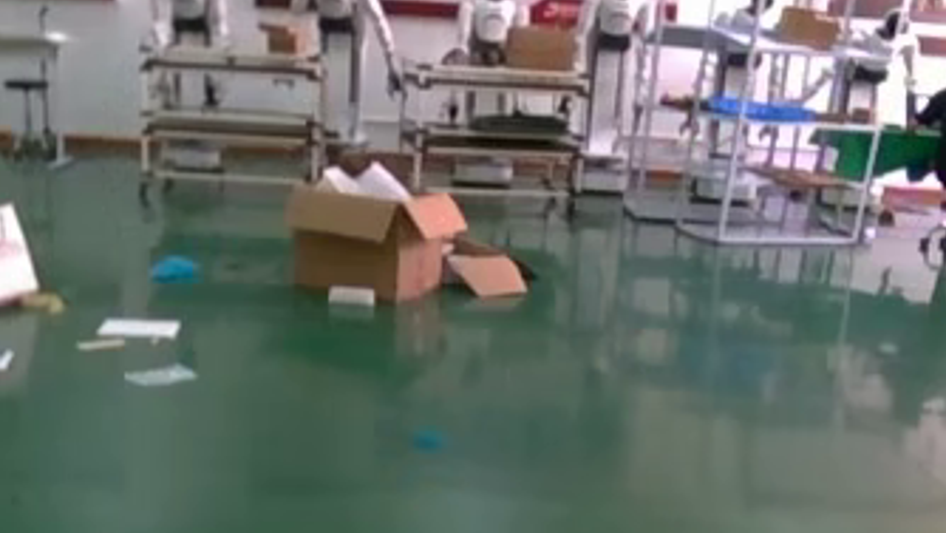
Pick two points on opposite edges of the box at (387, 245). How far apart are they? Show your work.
Real size ≈ 60.4 cm
Edge pixels: (293, 240), (443, 249)
Size in pixels = √((443 - 293)² + (249 - 240)²) = 150 px
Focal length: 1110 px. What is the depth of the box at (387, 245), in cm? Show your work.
Distance from the camera = focal length × real size / size in pixels = 1110 × 60.4 / 150 = 447.0 cm
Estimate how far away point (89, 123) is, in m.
6.513
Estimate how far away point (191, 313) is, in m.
4.237
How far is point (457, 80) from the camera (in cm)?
643.4
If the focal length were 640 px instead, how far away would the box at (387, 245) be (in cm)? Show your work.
Distance from the camera = focal length × real size / size in pixels = 640 × 60.4 / 150 = 257.7 cm
